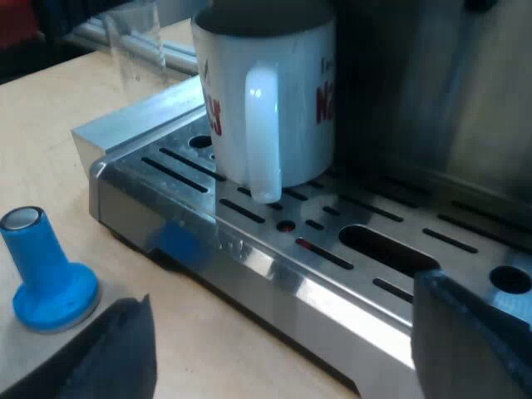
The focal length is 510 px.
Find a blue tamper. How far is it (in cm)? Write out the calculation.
Pixel: (45, 274)
Edge pixels: (40, 209), (61, 329)
Size in the image = √((61 − 40)² + (329 − 209)²) = 122 px
Physical size ≈ 7.3 cm
Distance = focal length × physical size ÷ size in the image = 510 × 7.3 ÷ 122 = 30.5 cm
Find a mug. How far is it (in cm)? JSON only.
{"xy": [267, 91], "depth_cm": 24.5}
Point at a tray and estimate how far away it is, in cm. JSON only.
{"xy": [249, 249], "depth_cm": 27.5}
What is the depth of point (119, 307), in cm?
10.3
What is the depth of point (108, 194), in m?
0.346
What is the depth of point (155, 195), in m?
0.320
